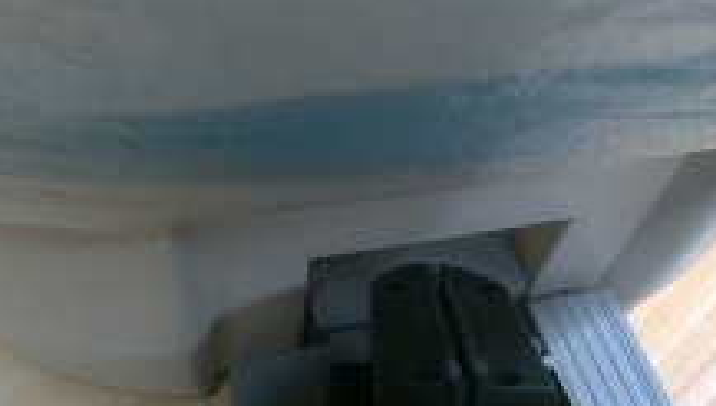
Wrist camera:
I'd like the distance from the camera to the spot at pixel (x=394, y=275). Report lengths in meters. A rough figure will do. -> 0.09 meters
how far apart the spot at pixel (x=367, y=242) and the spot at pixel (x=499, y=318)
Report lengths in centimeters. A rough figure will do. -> 2 centimeters
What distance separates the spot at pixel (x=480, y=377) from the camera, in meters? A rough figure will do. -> 0.07 meters
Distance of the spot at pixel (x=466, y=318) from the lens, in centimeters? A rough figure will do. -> 8 centimeters
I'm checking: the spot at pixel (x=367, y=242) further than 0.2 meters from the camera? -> no
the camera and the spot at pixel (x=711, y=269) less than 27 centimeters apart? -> yes
